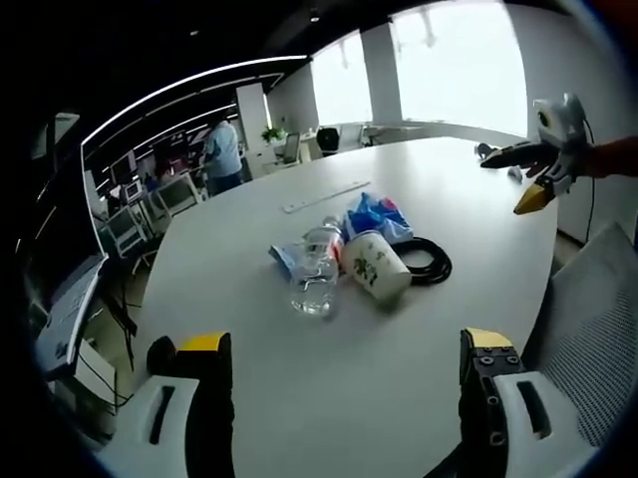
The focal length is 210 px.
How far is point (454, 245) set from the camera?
34.1 cm

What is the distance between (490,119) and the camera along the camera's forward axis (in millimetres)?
1534

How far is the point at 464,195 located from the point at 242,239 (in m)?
0.599

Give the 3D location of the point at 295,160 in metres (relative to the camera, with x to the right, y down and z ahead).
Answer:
(-0.494, -0.965, 2.243)

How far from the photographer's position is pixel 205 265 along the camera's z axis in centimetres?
40.3

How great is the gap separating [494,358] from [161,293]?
0.540 metres

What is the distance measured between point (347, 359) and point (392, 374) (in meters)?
0.052

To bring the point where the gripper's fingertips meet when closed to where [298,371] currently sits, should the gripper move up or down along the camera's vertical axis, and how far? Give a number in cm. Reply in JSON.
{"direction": "down", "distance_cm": 9.0}

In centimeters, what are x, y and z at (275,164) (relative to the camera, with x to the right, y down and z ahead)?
(-93.1, -118.6, 285.6)

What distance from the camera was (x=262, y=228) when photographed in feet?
1.649

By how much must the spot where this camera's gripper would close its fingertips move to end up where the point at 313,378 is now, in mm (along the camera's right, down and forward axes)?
(-25, 93, 68)

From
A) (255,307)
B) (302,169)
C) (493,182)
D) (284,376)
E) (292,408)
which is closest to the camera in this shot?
(292,408)

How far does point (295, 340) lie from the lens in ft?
0.779

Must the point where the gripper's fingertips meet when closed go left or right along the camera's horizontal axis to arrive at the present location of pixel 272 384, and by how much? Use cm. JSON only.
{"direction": "left", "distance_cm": 7.0}

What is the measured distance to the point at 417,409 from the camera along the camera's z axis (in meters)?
0.146

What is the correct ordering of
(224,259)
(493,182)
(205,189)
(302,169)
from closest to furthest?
(224,259) → (493,182) → (302,169) → (205,189)

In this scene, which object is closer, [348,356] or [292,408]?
[292,408]

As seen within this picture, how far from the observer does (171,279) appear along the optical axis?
0.377m

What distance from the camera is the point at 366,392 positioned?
0.172 metres

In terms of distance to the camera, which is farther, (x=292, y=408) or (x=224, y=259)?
(x=224, y=259)

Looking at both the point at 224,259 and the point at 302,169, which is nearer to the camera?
the point at 224,259

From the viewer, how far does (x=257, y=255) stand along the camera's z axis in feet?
1.335

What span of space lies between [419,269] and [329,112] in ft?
14.077

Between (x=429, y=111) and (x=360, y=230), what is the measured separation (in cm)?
268.4

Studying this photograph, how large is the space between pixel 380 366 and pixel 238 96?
241.04 inches

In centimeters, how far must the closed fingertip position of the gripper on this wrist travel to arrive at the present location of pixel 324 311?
14.5

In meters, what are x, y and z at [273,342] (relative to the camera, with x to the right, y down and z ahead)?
(-0.082, 0.122, 0.237)
